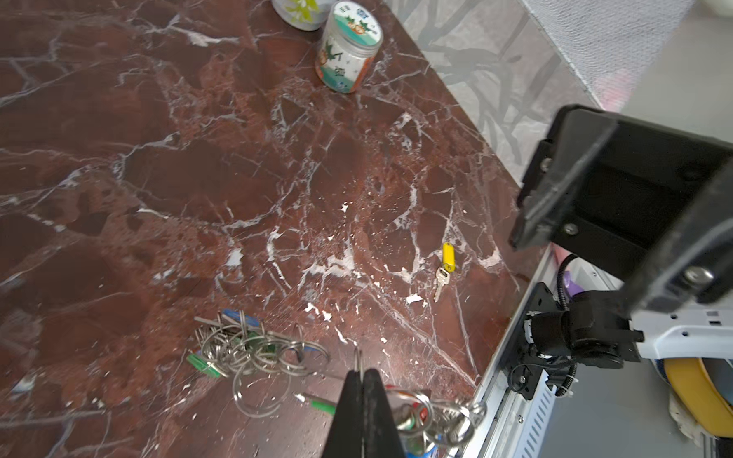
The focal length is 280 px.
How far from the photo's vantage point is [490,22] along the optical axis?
57.4cm

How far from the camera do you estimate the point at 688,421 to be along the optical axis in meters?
0.598

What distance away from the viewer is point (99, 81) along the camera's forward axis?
1.003 ft

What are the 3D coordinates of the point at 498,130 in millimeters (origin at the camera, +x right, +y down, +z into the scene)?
(315, -219, 667)

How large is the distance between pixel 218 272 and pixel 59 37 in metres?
0.301

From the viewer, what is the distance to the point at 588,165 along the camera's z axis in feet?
0.439

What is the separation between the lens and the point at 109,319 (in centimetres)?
24.8

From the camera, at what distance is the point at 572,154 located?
126mm

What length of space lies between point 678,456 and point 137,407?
0.933 meters

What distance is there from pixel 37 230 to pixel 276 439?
284mm

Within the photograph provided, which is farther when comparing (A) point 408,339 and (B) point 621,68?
(B) point 621,68

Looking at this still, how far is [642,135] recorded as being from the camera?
0.131 metres

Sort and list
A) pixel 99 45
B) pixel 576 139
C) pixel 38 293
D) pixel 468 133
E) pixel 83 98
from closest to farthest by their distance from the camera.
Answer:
1. pixel 576 139
2. pixel 38 293
3. pixel 83 98
4. pixel 99 45
5. pixel 468 133

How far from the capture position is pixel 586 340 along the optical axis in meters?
0.373

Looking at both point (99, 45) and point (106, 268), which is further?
point (99, 45)

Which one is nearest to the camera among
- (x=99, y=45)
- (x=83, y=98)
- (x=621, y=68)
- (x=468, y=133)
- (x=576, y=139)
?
(x=576, y=139)

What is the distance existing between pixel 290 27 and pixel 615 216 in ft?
1.688

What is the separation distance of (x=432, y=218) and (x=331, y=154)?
0.194 metres

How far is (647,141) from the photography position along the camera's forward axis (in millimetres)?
131

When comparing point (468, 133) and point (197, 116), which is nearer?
point (197, 116)

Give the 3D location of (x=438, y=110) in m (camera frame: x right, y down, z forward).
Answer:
(0.150, -0.233, 0.585)

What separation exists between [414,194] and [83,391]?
0.439m

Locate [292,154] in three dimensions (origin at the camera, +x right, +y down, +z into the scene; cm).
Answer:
(-10.4, -9.8, 39.0)
